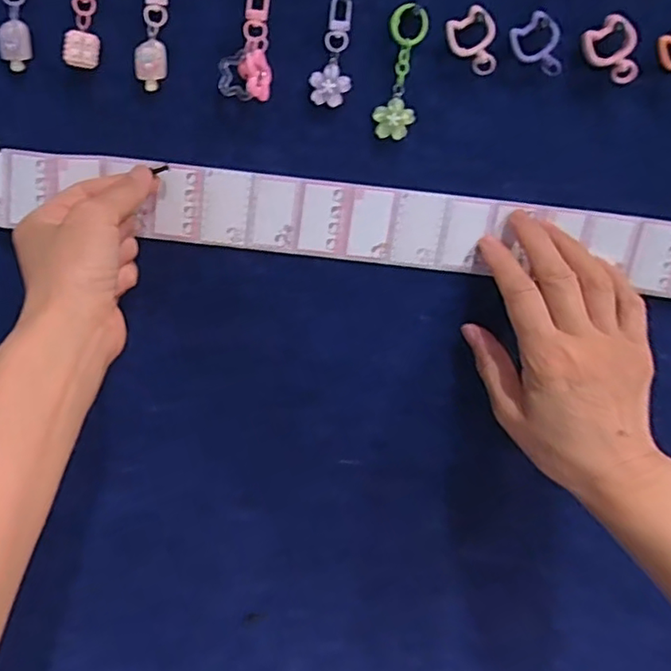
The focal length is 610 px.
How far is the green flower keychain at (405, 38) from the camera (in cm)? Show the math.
Endpoints: (415, 2), (389, 141)
Actual span ≈ 8.6 cm
Span in the image = √((415 - 389)² + (141 - 2)²) = 141 px
Depth = focal length × actual span / span in the image = 610 × 8.6 / 141 = 37.2 cm
